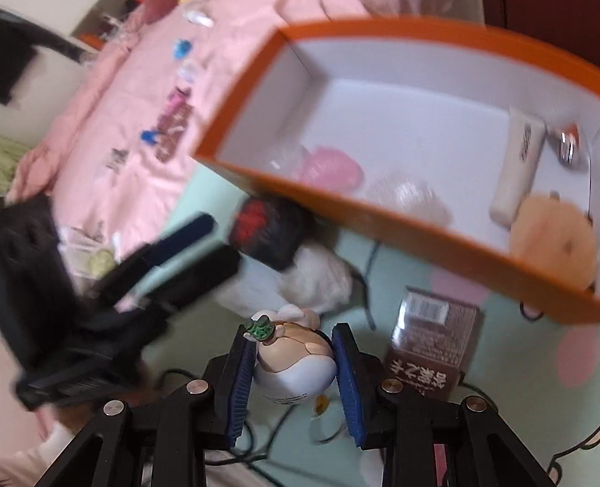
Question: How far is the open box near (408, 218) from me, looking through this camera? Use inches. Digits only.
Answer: 3.8

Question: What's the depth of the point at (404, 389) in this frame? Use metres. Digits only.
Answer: 0.071

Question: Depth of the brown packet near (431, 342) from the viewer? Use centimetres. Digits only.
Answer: 12.2

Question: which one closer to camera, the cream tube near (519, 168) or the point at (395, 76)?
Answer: cream tube near (519, 168)

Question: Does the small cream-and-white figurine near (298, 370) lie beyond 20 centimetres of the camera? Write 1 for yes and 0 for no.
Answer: 0

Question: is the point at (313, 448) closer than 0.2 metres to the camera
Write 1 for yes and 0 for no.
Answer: 1

